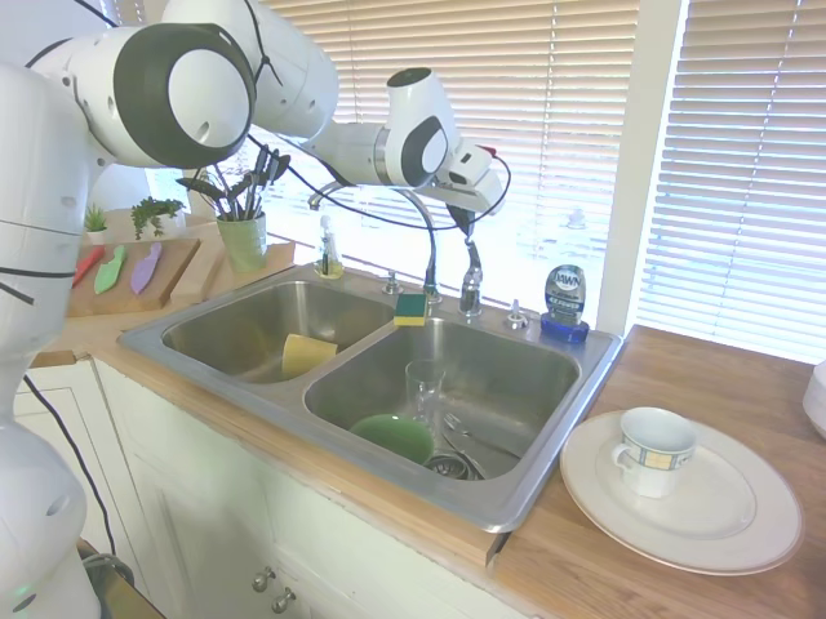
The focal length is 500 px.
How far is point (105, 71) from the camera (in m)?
0.358
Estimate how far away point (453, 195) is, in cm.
88.0
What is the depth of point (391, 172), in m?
0.717
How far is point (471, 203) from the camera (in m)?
0.861
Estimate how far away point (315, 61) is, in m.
0.508
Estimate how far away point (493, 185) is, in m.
0.819
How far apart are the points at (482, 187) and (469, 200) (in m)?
0.054
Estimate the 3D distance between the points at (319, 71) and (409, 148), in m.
0.205
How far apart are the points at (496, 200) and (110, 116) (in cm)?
59.0
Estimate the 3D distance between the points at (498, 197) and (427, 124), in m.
0.189
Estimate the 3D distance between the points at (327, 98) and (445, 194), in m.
0.390
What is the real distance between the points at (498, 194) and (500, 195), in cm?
0.5
